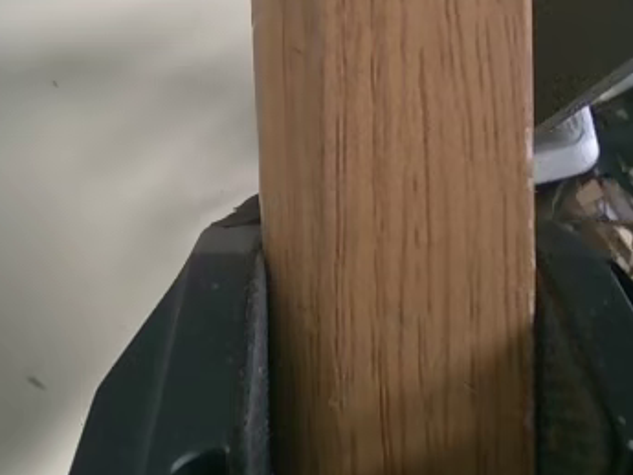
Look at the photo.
viewer distance to the spot at pixel column 336, row 329 (millimetres): 73
point-to-point distance the spot at pixel column 184, row 272–the spot at pixel column 371, row 272 (millimetres): 21
distance from the spot at pixel column 498, row 57 to the spot at pixel column 336, row 329 (millimetres): 32
camera range to the spot at pixel column 498, row 57 (millimetres): 73
the spot at pixel column 355, row 439 ↔ the spot at pixel column 322, row 409 distance (millimetres): 4
